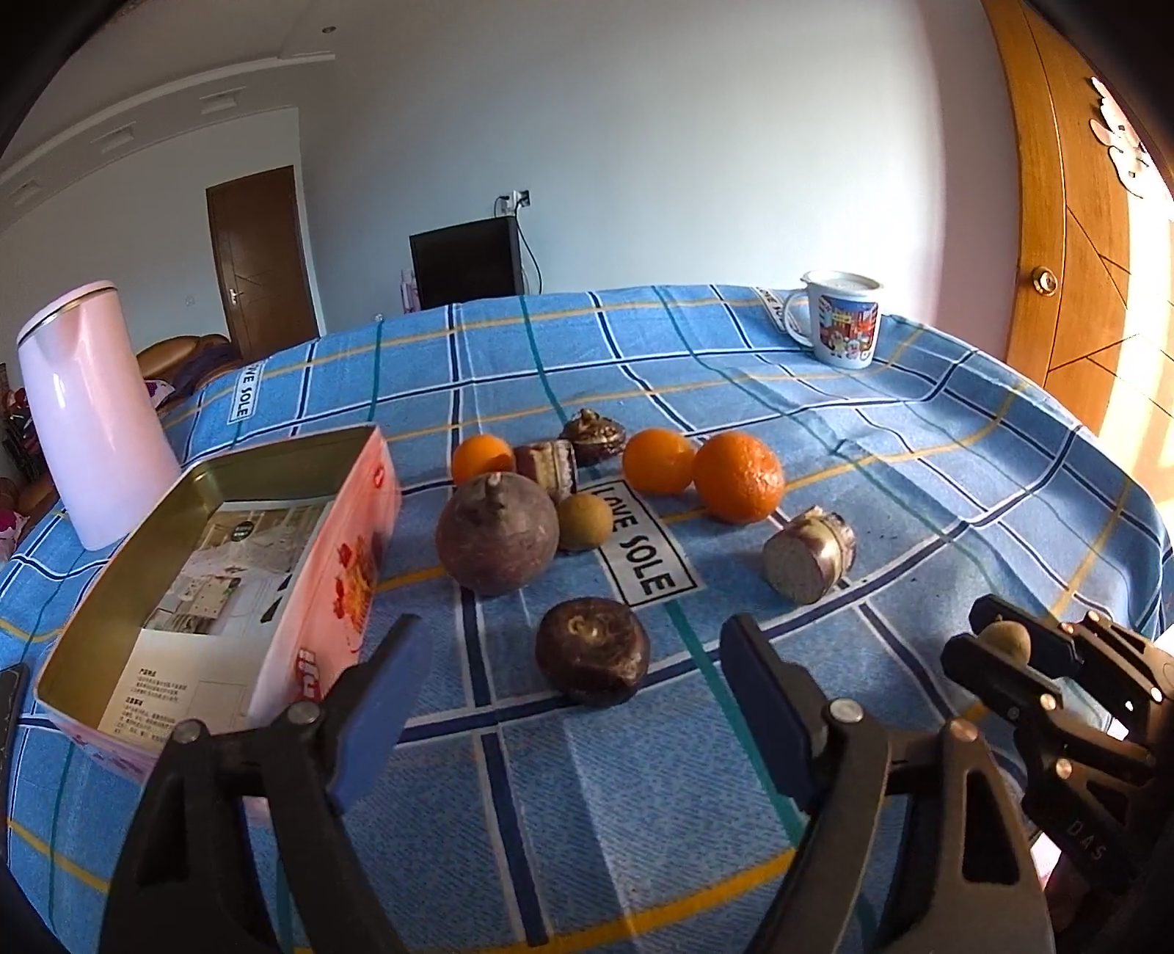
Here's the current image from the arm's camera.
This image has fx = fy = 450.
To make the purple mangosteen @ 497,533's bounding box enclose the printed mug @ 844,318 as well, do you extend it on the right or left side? Right
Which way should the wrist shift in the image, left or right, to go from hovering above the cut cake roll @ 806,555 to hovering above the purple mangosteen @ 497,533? Left
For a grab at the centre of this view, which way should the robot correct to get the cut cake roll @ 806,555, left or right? Right
